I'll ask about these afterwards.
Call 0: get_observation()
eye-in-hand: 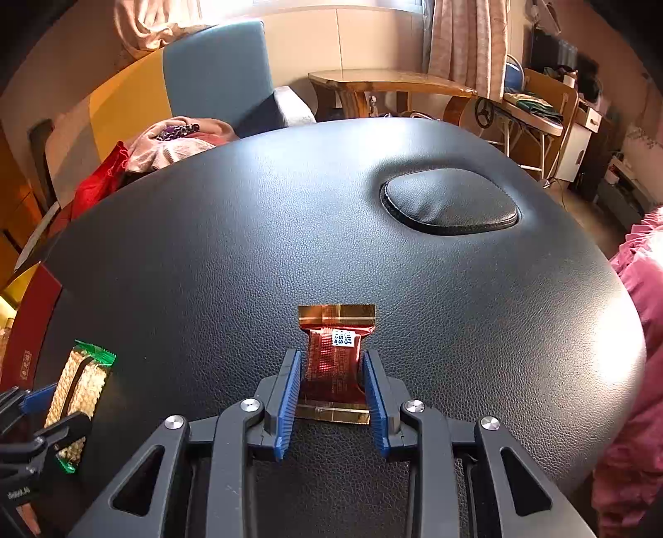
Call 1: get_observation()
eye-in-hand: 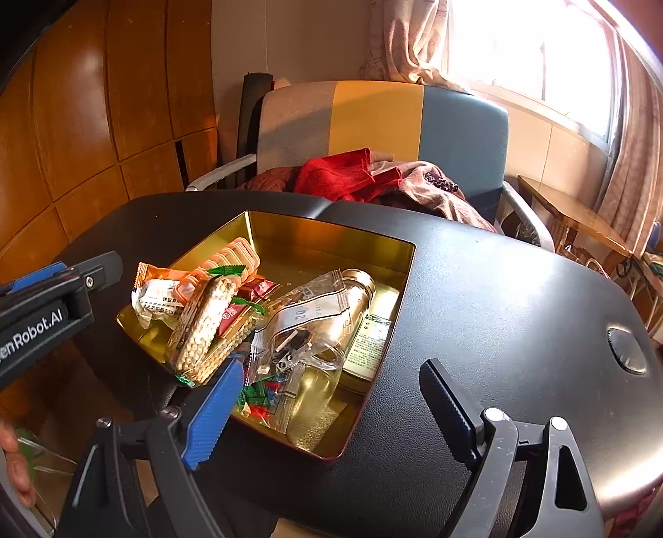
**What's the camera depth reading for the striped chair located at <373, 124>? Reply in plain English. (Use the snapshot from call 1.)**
The striped chair located at <373, 124> lies at roughly 87.0 cm from the camera.

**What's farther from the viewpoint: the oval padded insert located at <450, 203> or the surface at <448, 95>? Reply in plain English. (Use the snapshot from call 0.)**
Checking the oval padded insert located at <450, 203> against the surface at <448, 95>, the farther from the camera turns out to be the surface at <448, 95>.

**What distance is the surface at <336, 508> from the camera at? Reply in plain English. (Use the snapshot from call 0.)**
From the lens, the surface at <336, 508> is about 9.4 cm away.

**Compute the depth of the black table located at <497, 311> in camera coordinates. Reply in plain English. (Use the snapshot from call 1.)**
The estimated depth of the black table located at <497, 311> from the camera is 30.3 cm.

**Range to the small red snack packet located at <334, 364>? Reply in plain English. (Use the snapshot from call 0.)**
Seen from the camera, the small red snack packet located at <334, 364> lies at a depth of 12.2 cm.

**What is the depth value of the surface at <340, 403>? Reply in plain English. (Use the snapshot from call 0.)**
Looking through the camera, the surface at <340, 403> is about 12.0 cm away.

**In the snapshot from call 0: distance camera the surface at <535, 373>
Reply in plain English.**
Along the camera's viewing axis, the surface at <535, 373> is 12.1 cm out.

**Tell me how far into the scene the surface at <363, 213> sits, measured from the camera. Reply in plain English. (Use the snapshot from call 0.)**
From where the picture was taken, the surface at <363, 213> is about 22.0 cm away.

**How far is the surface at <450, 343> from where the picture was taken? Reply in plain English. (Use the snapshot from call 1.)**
The distance from the camera to the surface at <450, 343> is 26.6 cm.

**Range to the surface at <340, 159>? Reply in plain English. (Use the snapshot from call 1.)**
The surface at <340, 159> sits 88.6 cm from the camera.

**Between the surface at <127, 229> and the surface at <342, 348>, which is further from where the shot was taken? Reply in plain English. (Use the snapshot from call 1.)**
From the camera's viewpoint, the farther of the surface at <342, 348> and the surface at <127, 229> is the surface at <127, 229>.

